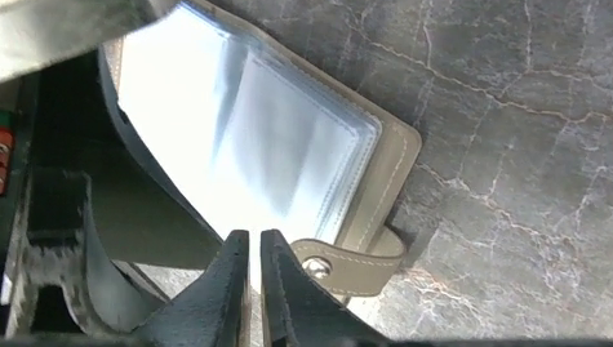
[request] Let me know the depth of pixel 363,79.
[reply] About 0.20 m.
[request] Which is at less depth: pixel 60,198 or pixel 510,293?
[reply] Pixel 60,198.
[request] How far into the scene is pixel 21,27, counting from the camera?
[reply] About 0.07 m.
[request] Is pixel 380,127 farther from the camera than pixel 221,136?
[reply] No.
[request] What's the camera's distance to pixel 454,134?
[reply] About 0.18 m.
